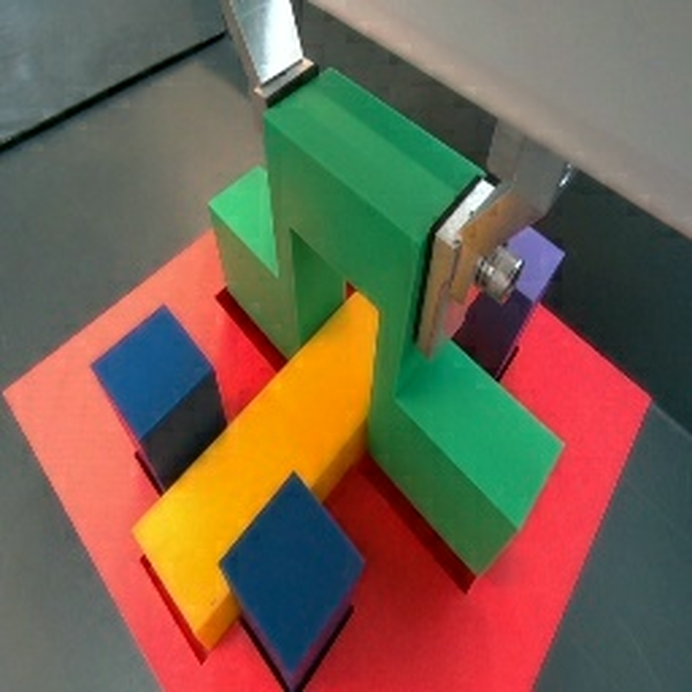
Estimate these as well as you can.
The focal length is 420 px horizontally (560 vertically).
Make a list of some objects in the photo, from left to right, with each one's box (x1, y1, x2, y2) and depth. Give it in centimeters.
1. red square board: [5, 232, 649, 692]; 16.3 cm
2. blue block: [92, 305, 227, 489]; 14.0 cm
3. yellow block: [135, 295, 378, 649]; 16.8 cm
4. blue block: [222, 476, 365, 689]; 11.7 cm
5. purple block: [454, 227, 565, 378]; 19.3 cm

